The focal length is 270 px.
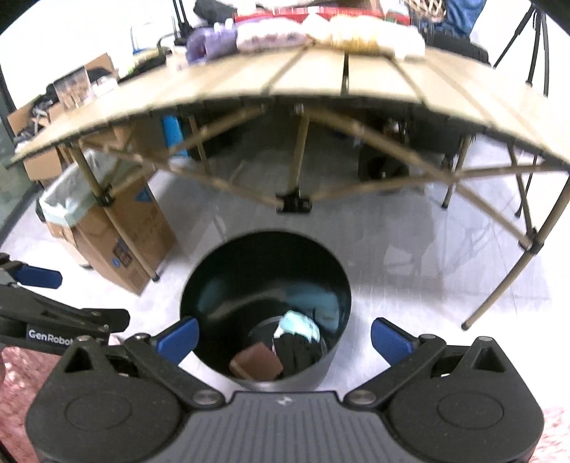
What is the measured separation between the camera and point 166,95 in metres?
0.211

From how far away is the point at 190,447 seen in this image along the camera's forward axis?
0.038m

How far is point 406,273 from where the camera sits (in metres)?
0.640

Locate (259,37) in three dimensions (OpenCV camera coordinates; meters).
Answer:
(-0.037, -0.307, 0.275)

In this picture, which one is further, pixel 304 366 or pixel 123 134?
pixel 123 134

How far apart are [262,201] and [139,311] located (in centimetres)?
51.3

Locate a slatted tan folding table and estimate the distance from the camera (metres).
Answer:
(321, 78), 0.183 metres

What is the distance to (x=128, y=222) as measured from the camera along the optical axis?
22.50 inches

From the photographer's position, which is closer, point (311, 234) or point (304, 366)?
point (304, 366)

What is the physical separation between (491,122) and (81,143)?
1.799 ft

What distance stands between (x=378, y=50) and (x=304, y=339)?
0.514m

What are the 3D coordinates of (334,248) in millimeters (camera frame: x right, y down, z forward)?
(132, -23, 711)

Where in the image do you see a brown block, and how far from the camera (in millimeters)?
[257, 363], 431 millimeters

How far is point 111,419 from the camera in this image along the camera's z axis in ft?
0.131

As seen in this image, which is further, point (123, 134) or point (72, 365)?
point (123, 134)

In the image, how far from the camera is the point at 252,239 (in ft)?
1.300

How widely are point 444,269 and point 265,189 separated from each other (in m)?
0.623

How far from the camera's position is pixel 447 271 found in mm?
629

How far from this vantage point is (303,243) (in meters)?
0.384
